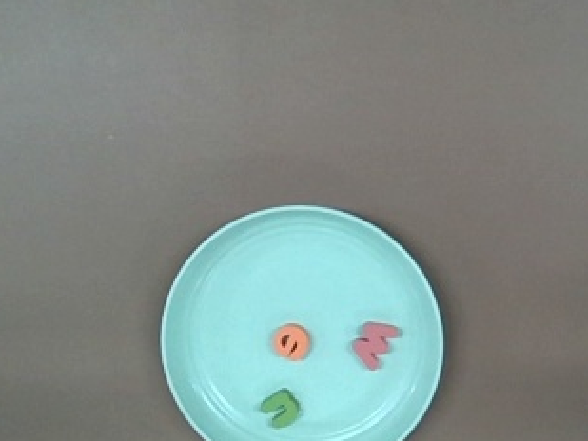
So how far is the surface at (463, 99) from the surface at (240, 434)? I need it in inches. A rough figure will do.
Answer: 11 inches
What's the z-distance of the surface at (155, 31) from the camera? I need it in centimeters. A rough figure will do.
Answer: 53 centimeters
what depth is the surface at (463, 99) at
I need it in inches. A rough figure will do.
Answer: 20 inches
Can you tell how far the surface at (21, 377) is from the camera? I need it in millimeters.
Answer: 576 millimeters
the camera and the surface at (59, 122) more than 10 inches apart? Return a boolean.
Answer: true
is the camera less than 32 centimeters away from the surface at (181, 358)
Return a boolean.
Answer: false
